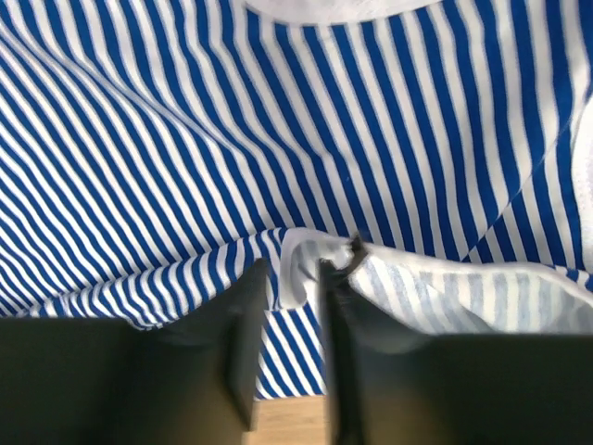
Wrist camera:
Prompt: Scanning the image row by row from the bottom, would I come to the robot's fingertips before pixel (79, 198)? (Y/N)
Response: Y.

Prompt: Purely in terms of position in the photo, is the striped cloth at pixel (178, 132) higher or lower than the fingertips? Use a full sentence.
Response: The striped cloth at pixel (178, 132) is higher in the photo.

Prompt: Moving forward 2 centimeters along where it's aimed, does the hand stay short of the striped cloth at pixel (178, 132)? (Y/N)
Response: Y

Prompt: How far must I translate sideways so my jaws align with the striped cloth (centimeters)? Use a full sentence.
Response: To line the gripper up with the striped cloth, it needs to move 5.2 centimeters to the left.

